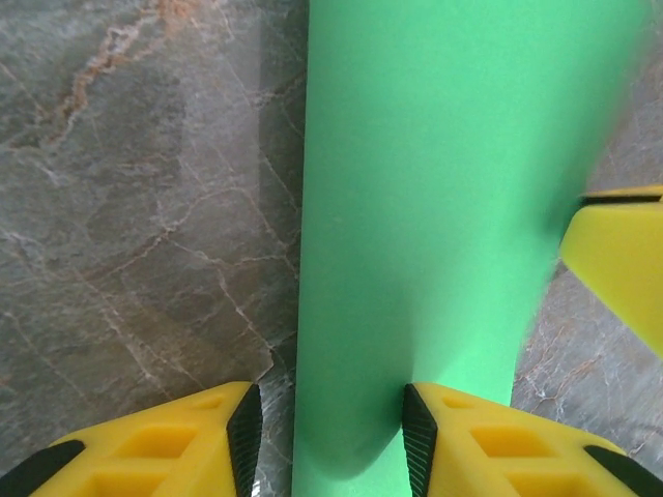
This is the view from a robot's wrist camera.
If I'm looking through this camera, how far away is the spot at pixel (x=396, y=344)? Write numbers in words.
nine centimetres

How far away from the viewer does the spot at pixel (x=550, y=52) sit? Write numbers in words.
nine centimetres

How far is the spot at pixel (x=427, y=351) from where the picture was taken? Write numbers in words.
ten centimetres

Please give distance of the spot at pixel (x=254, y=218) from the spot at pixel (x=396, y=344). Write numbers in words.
four centimetres

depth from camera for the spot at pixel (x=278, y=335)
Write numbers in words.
nine centimetres

